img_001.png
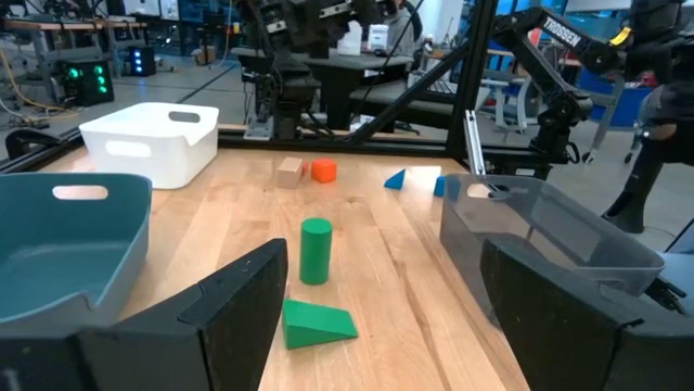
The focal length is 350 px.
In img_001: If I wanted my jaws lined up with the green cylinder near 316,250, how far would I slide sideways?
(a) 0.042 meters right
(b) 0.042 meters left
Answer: (b) 0.042 meters left
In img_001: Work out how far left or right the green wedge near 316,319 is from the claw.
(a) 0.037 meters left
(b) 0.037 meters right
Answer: (a) 0.037 meters left
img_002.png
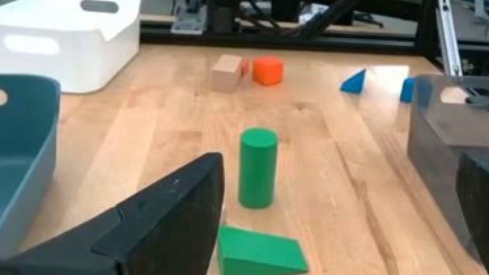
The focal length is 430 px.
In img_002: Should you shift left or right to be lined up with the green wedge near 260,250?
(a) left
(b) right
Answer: (a) left
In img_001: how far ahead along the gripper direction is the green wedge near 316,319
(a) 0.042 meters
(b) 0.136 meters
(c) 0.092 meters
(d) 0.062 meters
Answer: (b) 0.136 meters
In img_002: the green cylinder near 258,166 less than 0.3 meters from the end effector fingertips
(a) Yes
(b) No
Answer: (a) Yes
